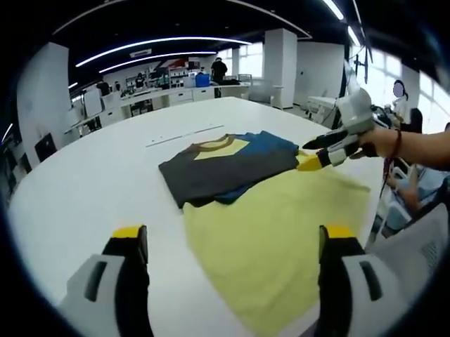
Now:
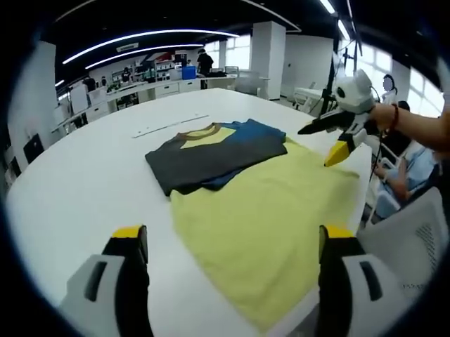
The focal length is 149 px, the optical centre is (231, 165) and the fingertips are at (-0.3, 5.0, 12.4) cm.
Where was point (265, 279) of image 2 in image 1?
[271, 291]
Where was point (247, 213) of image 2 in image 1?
[258, 227]
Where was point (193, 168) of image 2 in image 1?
[206, 180]
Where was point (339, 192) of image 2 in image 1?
[350, 206]
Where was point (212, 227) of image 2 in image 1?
[223, 241]
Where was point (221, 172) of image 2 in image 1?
[233, 185]
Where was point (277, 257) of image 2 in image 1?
[284, 269]
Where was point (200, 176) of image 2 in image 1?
[213, 189]
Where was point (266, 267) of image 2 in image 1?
[272, 280]
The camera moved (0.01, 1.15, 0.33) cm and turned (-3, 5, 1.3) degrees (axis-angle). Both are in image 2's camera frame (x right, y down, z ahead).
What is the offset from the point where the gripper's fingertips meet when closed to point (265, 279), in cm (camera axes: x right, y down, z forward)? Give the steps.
Match in image 1: (271, 291)
Lens distortion: too large to triangulate
Estimated depth ≈ 13.2 cm
Right of the camera ≈ 4.0 cm
Down from the camera ≈ 13.4 cm
Offset = (right, down, depth) - fingertips = (4.0, 13.4, 13.2) - (-0.3, 5.0, 12.4) = (4.3, 8.4, 0.8) cm
Between the fingers? no
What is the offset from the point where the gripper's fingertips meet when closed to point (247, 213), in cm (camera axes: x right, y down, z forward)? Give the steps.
Match in image 1: (258, 227)
Lens distortion: small
With the camera's turn undone = (258, 227) rotated by (3, -5, -1.3) degrees = (246, 217)
Parallax in y = 217 - 213 = 4 px, too small to triangulate
Estimated depth ≈ 21.1 cm
Right of the camera ≈ 2.4 cm
Down from the camera ≈ 7.1 cm
Offset = (right, down, depth) - fingertips = (2.4, 7.1, 21.1) - (-0.3, 5.0, 12.4) = (2.7, 2.1, 8.7) cm
Between the fingers? no
